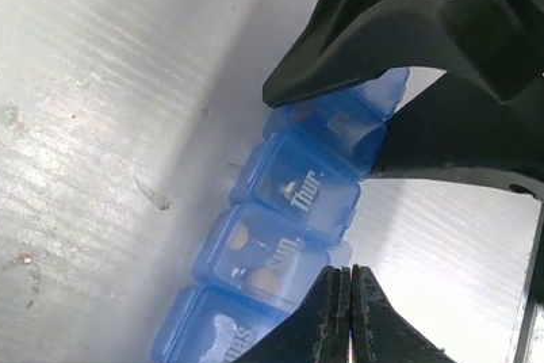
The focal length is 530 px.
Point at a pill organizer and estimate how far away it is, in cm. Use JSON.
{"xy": [292, 178], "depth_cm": 17.7}
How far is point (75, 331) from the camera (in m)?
0.156
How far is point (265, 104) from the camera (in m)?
0.200
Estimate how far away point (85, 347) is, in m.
0.157
